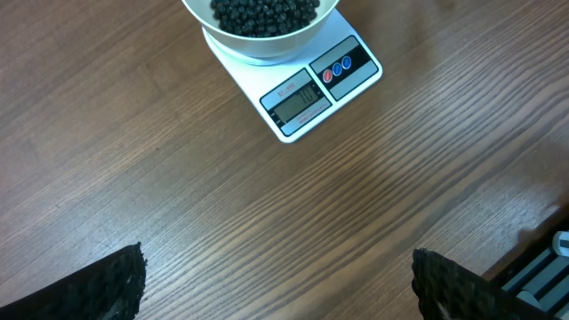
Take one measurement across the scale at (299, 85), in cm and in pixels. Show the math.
Physical size ≈ 15.2 cm
Edges: (242, 91), (343, 16)
Size in pixels = √((343 − 242)² + (91 − 16)²) = 126 px
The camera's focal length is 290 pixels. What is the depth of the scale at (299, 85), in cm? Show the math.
Distance = focal length × physical size ÷ size in pixels = 290 × 15.2 ÷ 126 = 35.0 cm
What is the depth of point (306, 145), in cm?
34.2
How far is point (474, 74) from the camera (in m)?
0.36
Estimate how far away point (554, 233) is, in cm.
32.8
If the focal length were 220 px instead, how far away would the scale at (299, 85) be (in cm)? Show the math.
Distance = focal length × physical size ÷ size in pixels = 220 × 15.2 ÷ 126 = 26.5 cm
